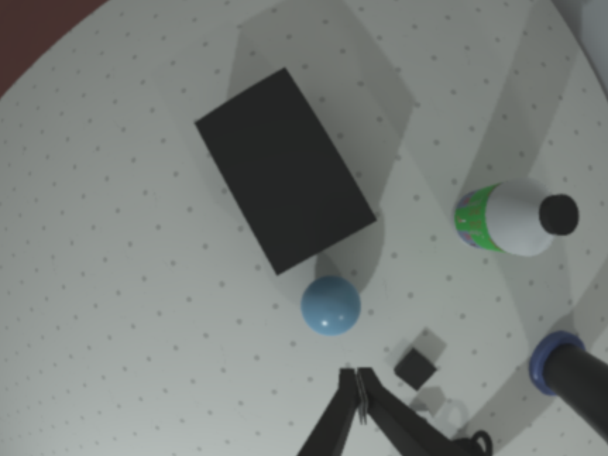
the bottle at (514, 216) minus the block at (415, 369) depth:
-13.4 centimetres
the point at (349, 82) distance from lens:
41.1 centimetres
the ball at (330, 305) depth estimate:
34.7 centimetres
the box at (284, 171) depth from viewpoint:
34.1 centimetres
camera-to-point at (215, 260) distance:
43.1 centimetres
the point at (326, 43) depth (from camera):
41.5 centimetres
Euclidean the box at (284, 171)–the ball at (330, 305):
13.9 centimetres
